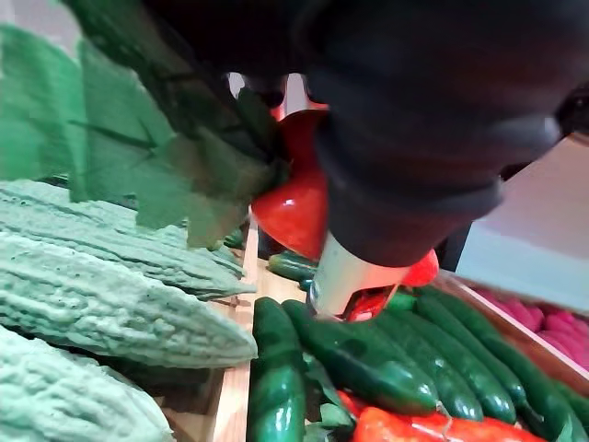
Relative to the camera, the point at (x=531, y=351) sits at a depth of 37.0 cm.
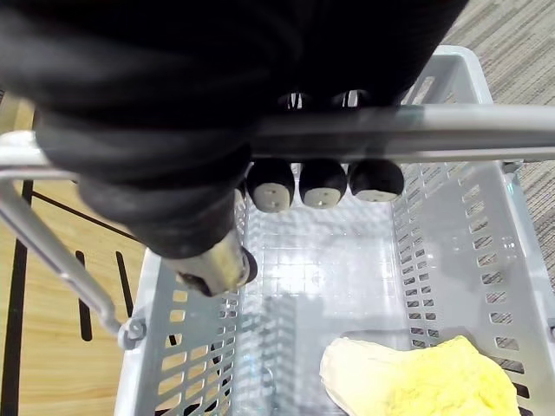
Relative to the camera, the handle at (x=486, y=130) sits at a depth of 7.5 cm.
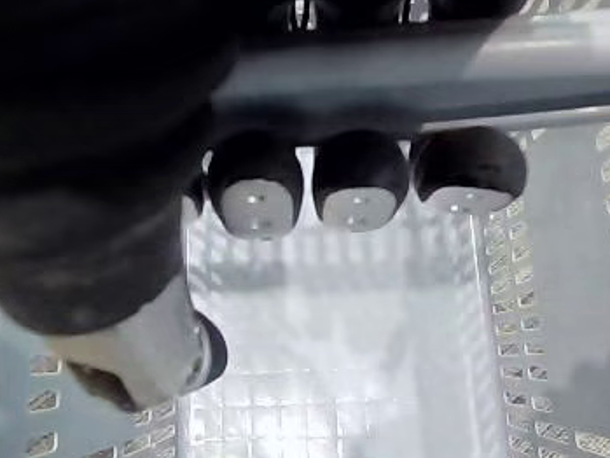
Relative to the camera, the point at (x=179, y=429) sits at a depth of 32.6 cm.
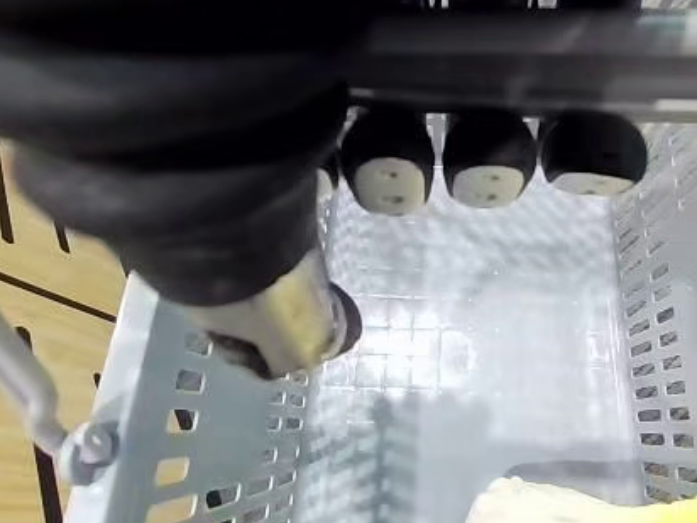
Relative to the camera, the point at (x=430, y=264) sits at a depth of 37.8 cm.
